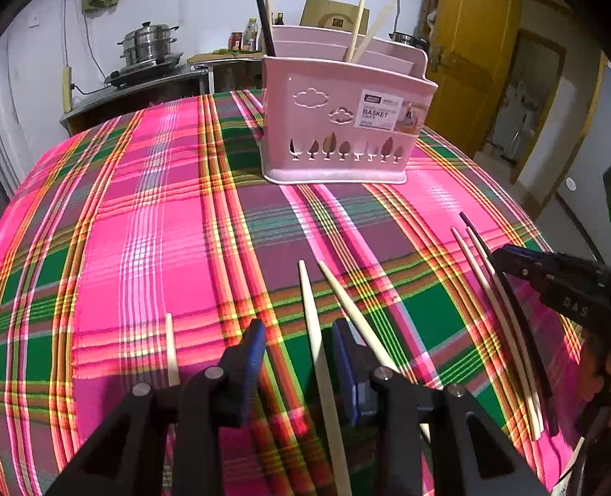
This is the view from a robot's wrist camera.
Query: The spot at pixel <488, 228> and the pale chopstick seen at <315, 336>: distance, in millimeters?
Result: About 219mm
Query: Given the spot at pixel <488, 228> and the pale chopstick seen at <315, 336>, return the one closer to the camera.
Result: The pale chopstick seen at <315, 336>
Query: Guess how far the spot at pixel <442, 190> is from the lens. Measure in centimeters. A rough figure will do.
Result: About 24cm
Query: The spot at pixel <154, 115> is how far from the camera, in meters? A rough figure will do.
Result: About 0.33m
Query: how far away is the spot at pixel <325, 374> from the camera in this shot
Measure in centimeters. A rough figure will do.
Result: About 11cm
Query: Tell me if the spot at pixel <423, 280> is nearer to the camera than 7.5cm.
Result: No
